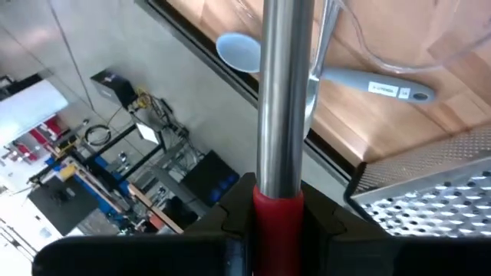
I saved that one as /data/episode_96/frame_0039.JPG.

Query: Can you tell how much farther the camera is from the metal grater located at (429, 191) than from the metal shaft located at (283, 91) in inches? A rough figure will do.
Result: 7
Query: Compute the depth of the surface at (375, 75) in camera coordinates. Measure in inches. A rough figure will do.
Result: 10
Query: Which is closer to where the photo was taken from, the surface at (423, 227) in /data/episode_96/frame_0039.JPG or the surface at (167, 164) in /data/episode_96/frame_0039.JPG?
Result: surface at (423, 227) in /data/episode_96/frame_0039.JPG
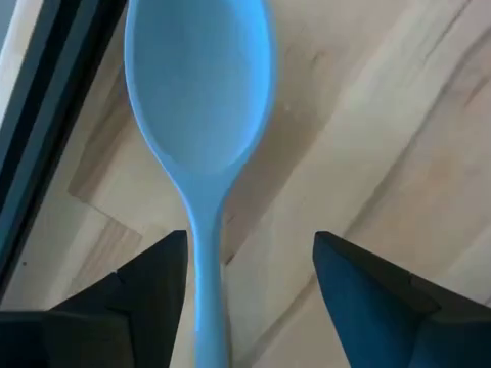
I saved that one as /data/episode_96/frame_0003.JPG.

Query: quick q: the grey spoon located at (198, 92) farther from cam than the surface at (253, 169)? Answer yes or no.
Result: No
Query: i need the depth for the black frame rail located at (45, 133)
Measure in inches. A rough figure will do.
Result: 5
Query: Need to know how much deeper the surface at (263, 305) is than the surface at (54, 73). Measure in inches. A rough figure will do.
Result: 2
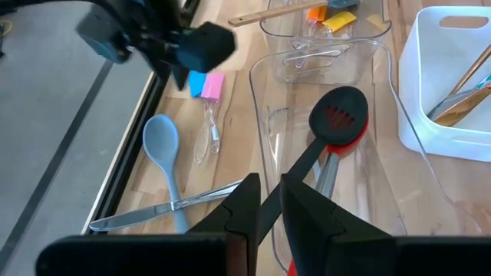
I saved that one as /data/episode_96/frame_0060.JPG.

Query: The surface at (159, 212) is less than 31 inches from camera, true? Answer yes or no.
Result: Yes
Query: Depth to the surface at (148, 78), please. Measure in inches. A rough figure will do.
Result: 18
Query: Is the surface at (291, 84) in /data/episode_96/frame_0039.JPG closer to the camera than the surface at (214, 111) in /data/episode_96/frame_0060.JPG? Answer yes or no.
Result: Yes
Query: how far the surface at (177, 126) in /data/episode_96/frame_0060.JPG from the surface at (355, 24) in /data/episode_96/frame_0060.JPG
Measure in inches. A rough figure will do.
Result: 15
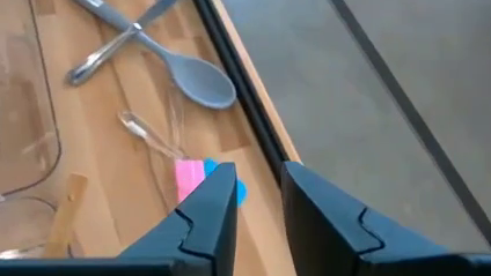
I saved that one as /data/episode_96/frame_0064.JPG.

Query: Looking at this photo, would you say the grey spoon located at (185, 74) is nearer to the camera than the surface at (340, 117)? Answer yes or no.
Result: Yes
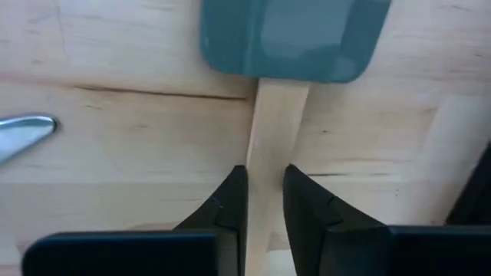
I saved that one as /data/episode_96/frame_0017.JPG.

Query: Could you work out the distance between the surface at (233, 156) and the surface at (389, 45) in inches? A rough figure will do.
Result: 3
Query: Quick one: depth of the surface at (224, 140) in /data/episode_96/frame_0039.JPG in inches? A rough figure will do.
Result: 98
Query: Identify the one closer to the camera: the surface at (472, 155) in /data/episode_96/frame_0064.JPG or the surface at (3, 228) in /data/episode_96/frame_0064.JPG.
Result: surface at (3, 228) in /data/episode_96/frame_0064.JPG
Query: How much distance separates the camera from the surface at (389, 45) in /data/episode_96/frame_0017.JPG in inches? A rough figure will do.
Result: 4
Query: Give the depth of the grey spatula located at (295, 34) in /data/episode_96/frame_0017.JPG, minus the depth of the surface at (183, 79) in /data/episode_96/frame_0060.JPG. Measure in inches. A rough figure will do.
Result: -10
